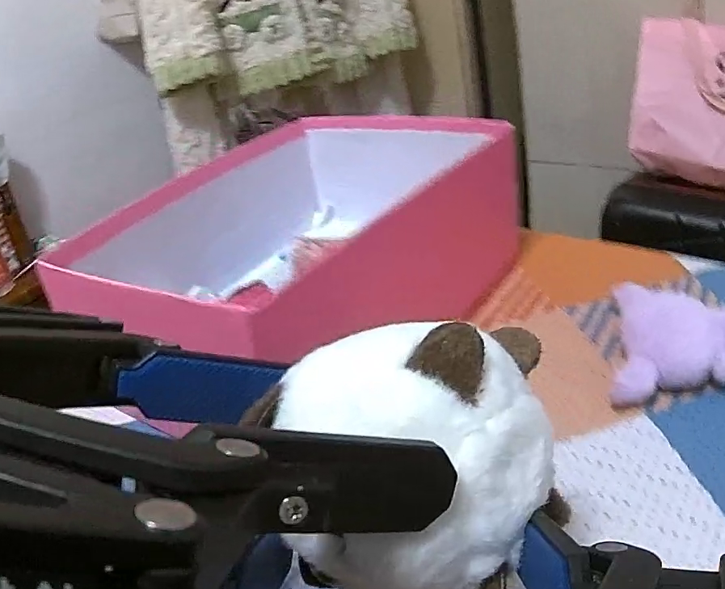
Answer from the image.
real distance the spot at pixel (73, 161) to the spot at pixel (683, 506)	62.1 inches
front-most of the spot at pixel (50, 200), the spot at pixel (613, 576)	The spot at pixel (613, 576)
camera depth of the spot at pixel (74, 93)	55.0 inches
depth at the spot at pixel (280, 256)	21.2 inches
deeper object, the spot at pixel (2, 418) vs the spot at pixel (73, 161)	The spot at pixel (73, 161)
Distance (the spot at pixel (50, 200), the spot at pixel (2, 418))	61.8 inches
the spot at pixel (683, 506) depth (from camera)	9.4 inches
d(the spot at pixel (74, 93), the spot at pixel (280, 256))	47.6 inches
